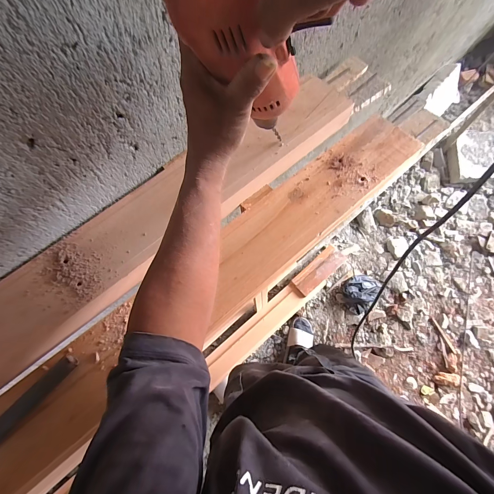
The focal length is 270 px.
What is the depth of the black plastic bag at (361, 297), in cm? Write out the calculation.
Edges: (370, 276), (350, 311)
Physical size ≈ 19.5 cm
Size in the image = √((370 − 350)² + (311 − 276)²) = 40 px
Distance = focal length × physical size ÷ size in the image = 270 × 19.5 ÷ 40 = 131.6 cm
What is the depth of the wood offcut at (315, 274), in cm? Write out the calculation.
Edges: (297, 292), (340, 251)
Physical size ≈ 27.5 cm
Size in the image = √((340 − 297)² + (292 − 251)²) = 59 px
Distance = focal length × physical size ÷ size in the image = 270 × 27.5 ÷ 59 = 125.8 cm
